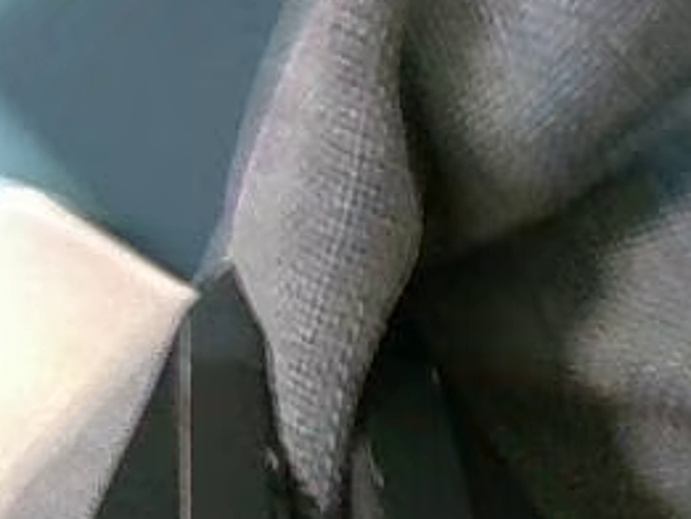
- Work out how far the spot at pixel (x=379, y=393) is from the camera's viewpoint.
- That's 3.3 in.
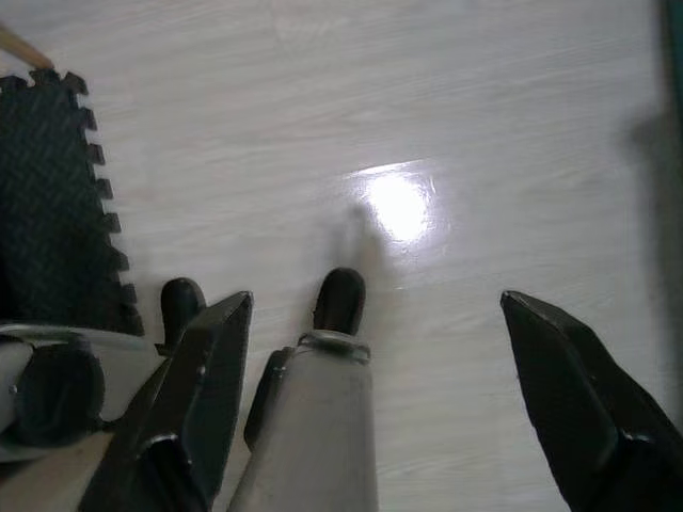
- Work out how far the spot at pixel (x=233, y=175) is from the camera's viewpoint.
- That's 25.7 in.
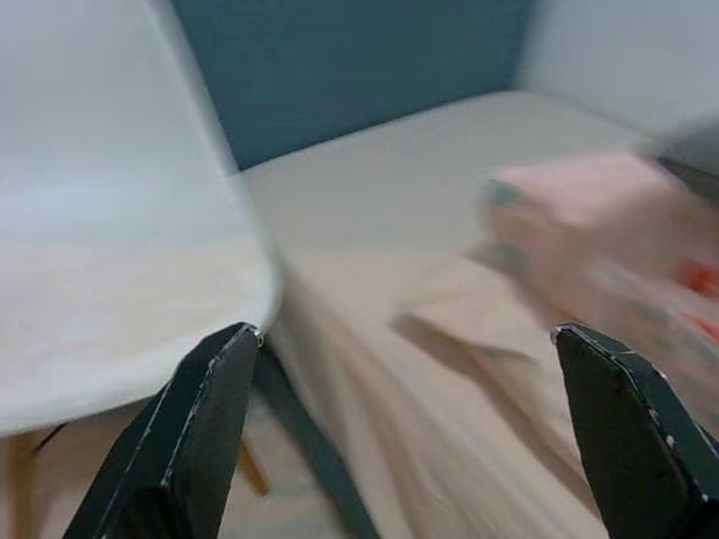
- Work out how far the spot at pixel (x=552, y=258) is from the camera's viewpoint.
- That's 16.6 in.
